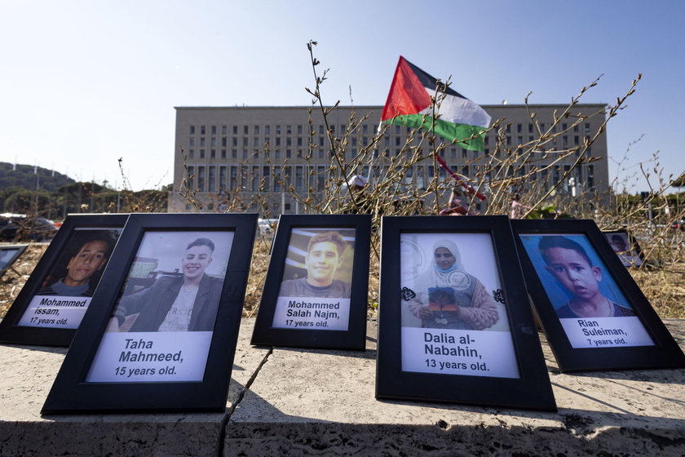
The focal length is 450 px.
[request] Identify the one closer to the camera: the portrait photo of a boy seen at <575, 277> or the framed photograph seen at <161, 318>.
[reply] the framed photograph
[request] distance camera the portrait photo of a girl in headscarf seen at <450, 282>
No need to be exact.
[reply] 52 cm
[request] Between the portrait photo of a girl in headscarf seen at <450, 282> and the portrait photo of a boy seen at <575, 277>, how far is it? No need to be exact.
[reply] 20 cm
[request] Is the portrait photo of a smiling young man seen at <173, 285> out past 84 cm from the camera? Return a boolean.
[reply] false
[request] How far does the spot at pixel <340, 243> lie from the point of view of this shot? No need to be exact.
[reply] 68 cm
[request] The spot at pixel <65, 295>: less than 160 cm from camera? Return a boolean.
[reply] true
